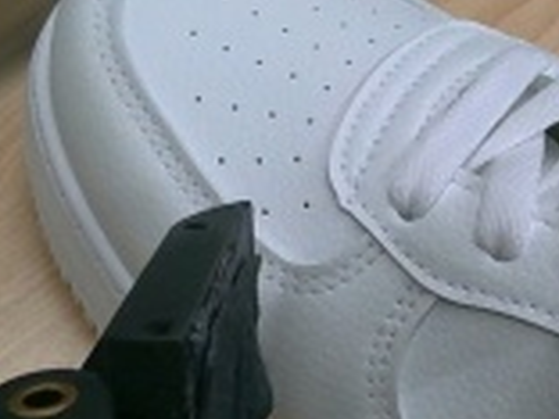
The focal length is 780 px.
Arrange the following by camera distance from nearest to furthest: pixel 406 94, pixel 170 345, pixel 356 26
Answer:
pixel 170 345, pixel 406 94, pixel 356 26

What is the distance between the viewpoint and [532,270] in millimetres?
108

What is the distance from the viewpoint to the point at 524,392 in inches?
4.39

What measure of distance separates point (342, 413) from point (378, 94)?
0.054m

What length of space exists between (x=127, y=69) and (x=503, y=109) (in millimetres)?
67

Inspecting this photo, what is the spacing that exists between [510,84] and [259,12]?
54 mm

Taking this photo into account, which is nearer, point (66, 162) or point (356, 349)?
point (356, 349)

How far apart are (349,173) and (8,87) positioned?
11.7cm

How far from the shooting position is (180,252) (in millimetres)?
92

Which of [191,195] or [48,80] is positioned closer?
[191,195]

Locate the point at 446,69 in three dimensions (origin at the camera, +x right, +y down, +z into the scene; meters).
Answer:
(0.029, -0.024, 0.136)

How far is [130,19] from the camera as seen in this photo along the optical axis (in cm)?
15.1

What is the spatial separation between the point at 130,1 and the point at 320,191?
57 millimetres

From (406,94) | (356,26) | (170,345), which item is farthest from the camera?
(356,26)

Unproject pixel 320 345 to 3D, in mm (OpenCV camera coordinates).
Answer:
(7, 22, 123)

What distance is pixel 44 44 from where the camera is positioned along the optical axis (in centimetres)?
16.9

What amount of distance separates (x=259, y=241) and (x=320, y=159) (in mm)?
17

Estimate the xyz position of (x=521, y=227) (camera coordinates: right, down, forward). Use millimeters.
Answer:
(34, 3, 108)

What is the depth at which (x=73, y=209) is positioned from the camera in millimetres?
157

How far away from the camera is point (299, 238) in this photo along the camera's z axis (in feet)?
0.408

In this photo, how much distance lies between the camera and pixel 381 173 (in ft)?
0.404

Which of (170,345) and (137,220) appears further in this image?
(137,220)

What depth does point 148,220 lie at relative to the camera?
140 millimetres
